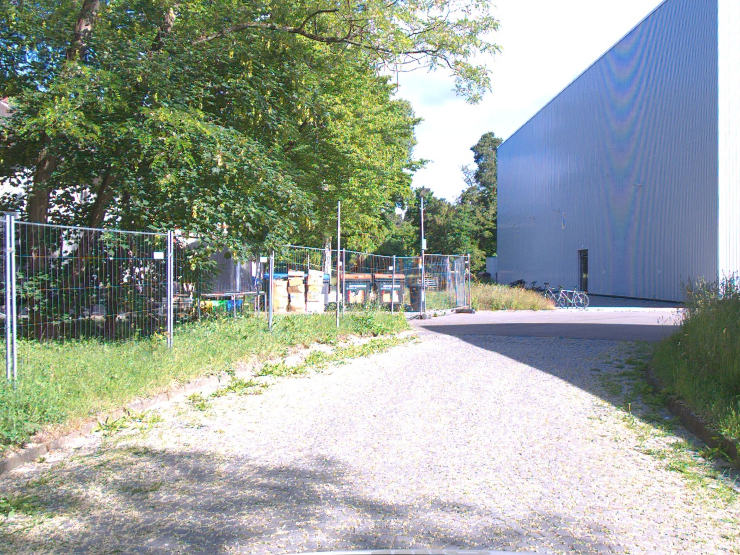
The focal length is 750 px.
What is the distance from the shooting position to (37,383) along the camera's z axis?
7696 mm

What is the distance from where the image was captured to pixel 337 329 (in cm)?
1623

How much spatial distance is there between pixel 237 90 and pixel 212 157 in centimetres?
202

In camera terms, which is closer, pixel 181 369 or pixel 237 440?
pixel 237 440

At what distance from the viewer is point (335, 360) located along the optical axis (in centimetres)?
1311

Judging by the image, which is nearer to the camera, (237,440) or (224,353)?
(237,440)

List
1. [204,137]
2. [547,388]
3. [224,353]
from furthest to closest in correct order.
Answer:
1. [204,137]
2. [224,353]
3. [547,388]

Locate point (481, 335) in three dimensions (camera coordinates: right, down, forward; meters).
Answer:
(2.61, 1.29, 17.37)

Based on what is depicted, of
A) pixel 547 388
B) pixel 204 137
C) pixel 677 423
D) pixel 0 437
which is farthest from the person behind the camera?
pixel 204 137

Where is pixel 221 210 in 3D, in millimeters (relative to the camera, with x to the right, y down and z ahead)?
(-2350, -1009, 11901)

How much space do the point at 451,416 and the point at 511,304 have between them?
23.6 metres

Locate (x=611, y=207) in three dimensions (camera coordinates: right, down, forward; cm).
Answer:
(1458, -400, 4470)

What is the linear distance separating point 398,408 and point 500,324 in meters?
13.3

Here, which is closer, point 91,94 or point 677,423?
point 677,423

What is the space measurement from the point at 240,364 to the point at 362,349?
382 cm

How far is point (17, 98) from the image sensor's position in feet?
47.0

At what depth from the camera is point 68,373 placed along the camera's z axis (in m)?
8.57

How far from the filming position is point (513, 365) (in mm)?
11945

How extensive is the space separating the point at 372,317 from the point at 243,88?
6650 mm

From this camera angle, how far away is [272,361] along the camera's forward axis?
474 inches

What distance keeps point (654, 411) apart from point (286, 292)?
2158 cm

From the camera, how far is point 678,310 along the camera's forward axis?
9276 millimetres

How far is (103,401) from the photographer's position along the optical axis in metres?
8.02
